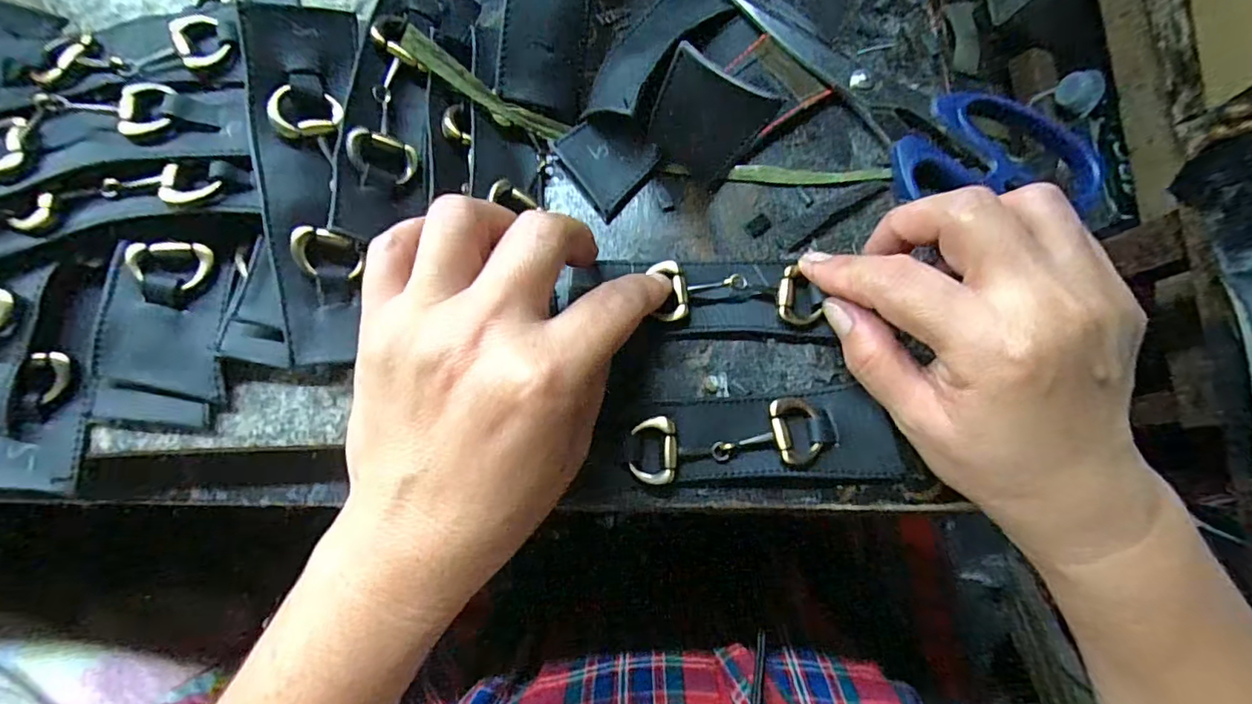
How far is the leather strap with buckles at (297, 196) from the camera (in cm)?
19.8
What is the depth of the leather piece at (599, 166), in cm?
24.5
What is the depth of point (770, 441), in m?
0.210
